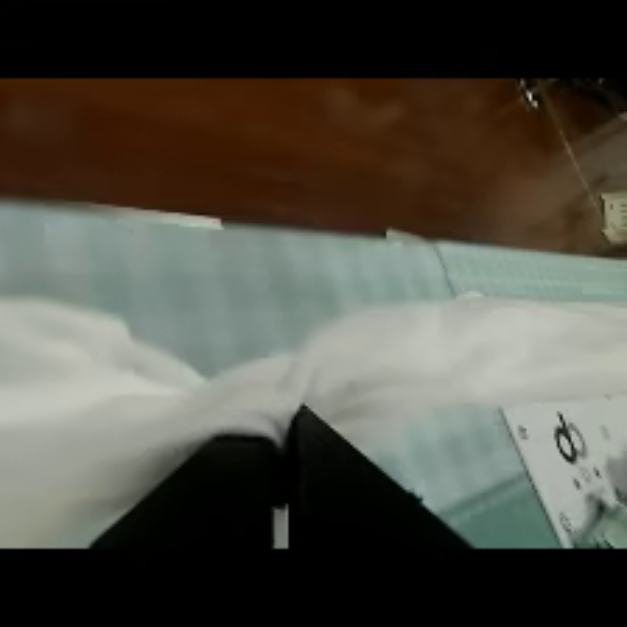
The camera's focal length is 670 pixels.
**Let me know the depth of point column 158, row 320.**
Looks like 0.643 meters.

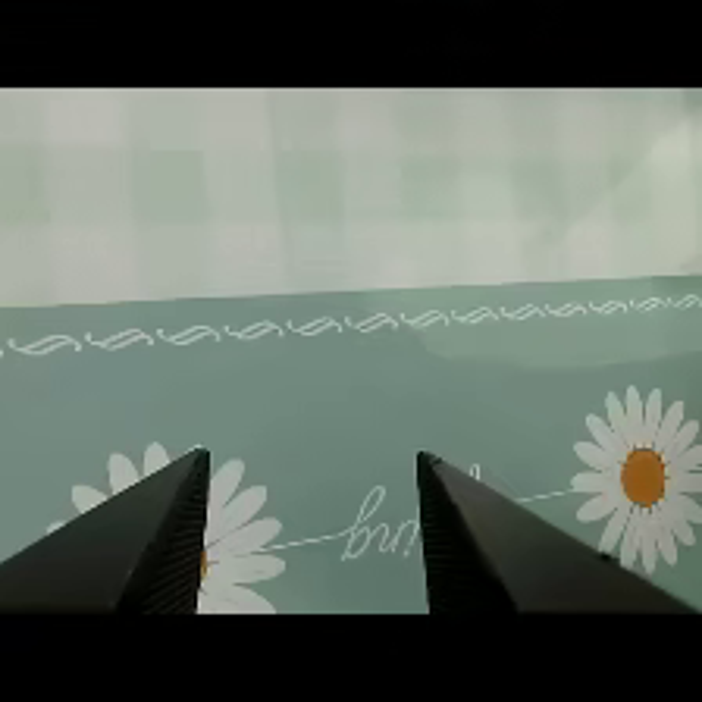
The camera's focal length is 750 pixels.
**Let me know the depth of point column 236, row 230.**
Looks like 0.391 meters.

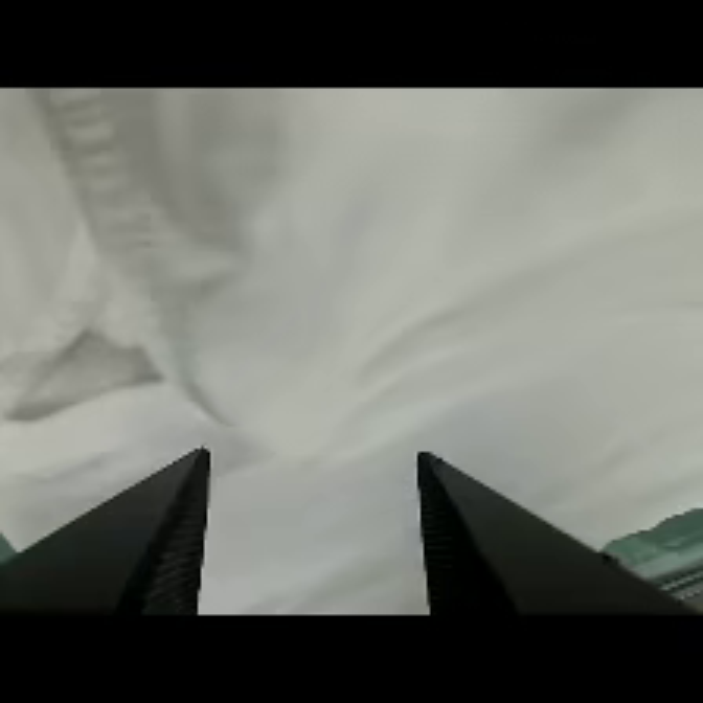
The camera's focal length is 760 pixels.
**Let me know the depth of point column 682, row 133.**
Looks like 0.209 meters.

